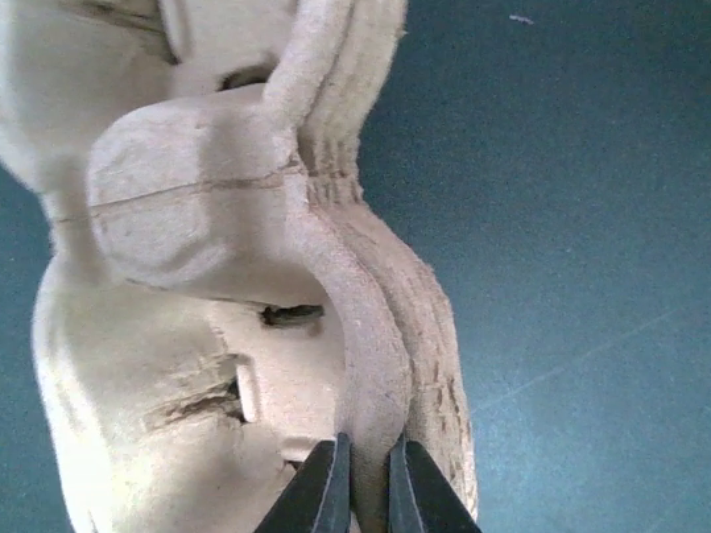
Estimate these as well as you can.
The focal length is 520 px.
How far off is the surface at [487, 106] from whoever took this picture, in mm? ~181 millimeters
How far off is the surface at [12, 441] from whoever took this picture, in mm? ~185 millimeters
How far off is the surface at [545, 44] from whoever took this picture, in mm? ~179 millimeters
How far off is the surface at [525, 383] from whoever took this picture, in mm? ~193 millimeters
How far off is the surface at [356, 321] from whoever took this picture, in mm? ~87 millimeters
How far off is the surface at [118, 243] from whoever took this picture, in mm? ~106 millimeters
